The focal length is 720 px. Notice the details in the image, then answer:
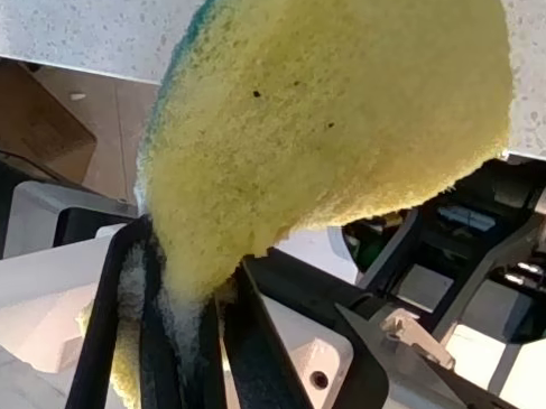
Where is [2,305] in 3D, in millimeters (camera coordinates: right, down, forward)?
(-135, 50, 344)

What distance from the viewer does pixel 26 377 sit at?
295 mm

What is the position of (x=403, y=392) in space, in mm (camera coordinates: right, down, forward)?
(69, 104, 416)

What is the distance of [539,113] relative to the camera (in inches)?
12.29

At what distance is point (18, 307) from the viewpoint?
1.144 ft

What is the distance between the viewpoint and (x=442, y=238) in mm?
1047

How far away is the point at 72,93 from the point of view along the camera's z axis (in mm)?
1761

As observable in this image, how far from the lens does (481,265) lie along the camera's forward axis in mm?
988

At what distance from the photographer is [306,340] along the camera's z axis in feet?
1.426

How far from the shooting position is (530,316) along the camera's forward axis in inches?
45.88

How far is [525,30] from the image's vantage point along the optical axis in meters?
0.302
